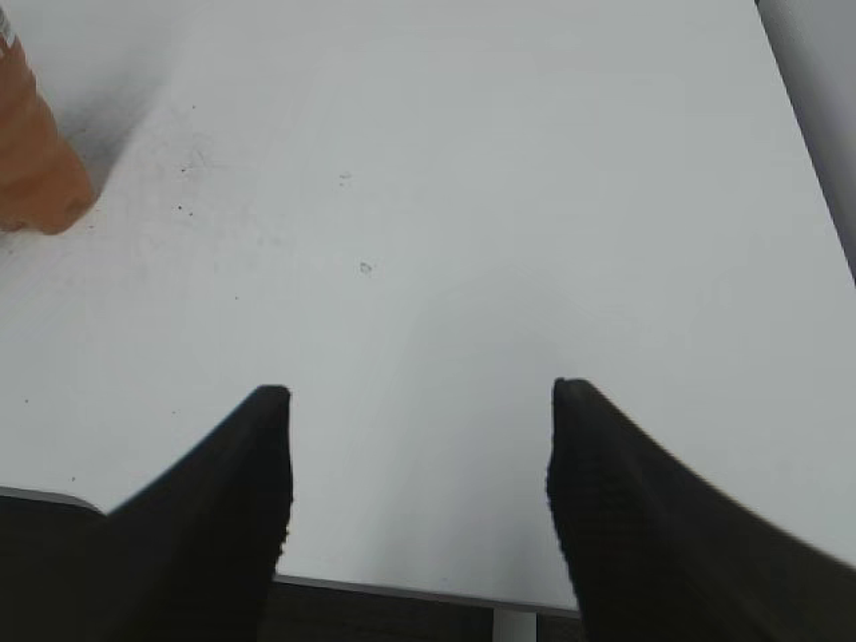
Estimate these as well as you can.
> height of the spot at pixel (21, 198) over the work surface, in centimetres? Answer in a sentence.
Measured up from the work surface, the spot at pixel (21, 198) is at 3.5 cm.
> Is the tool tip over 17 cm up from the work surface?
yes
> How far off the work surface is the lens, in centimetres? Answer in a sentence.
The camera is 32.9 cm above the work surface.
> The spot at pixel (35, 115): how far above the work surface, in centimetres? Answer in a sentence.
Measured up from the work surface, the spot at pixel (35, 115) is at 7.7 cm.
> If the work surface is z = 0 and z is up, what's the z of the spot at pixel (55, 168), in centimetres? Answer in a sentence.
Measured up from the work surface, the spot at pixel (55, 168) is at 4.0 cm.
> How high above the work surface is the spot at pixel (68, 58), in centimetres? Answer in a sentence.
The spot at pixel (68, 58) is 0.0 cm above the work surface.
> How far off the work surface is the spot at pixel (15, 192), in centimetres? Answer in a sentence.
Measured up from the work surface, the spot at pixel (15, 192) is at 4.1 cm.
